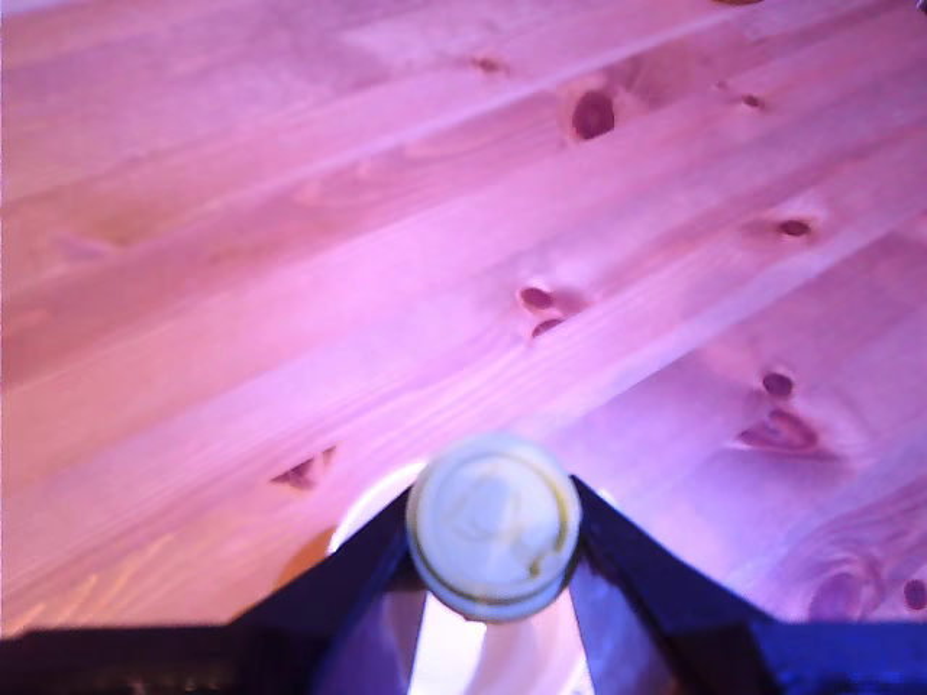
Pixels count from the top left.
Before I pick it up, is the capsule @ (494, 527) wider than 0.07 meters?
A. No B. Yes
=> A
